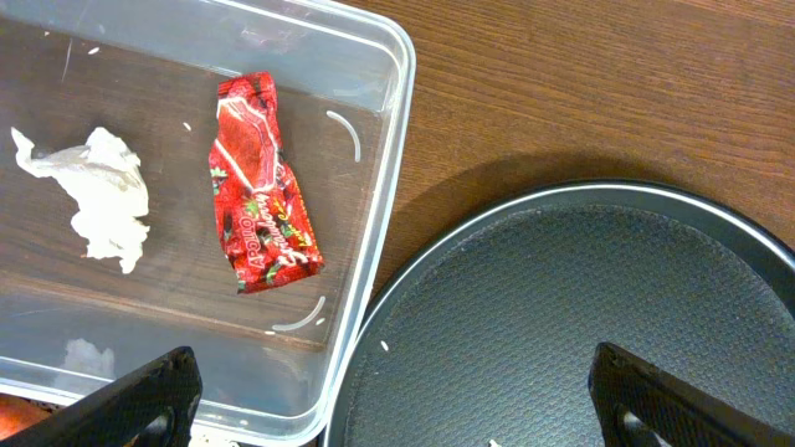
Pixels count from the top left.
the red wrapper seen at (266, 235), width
~4.8 centimeters

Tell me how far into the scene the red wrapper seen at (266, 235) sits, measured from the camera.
~25.1 centimeters

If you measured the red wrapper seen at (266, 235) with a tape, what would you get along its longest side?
~12.9 centimeters

